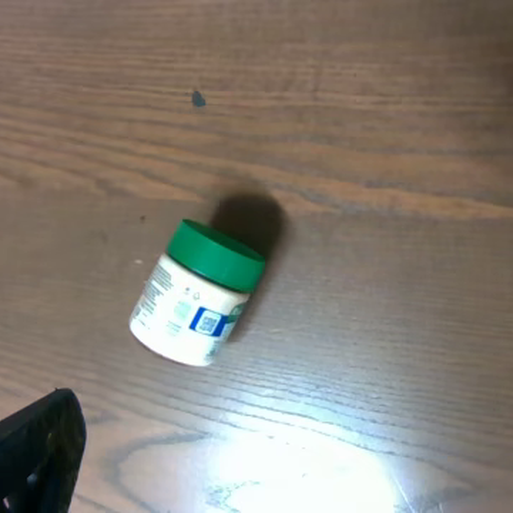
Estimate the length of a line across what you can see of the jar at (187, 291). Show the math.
Real span: about 6.2 cm
Edges: (153, 273), (236, 318)
Apparent span = sqrt((236 - 153)^2 + (318 - 273)^2) = 94 px
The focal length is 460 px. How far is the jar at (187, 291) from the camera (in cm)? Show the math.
Distance from the camera = focal length * real span / apparent span = 460 * 6.2 / 94 = 30.3 cm
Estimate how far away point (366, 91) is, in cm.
33.9
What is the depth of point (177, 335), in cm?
29.2
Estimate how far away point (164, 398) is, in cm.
36.3
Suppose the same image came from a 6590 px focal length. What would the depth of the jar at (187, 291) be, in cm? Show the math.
Distance from the camera = focal length * real span / apparent span = 6590 * 6.2 / 94 = 434.7 cm
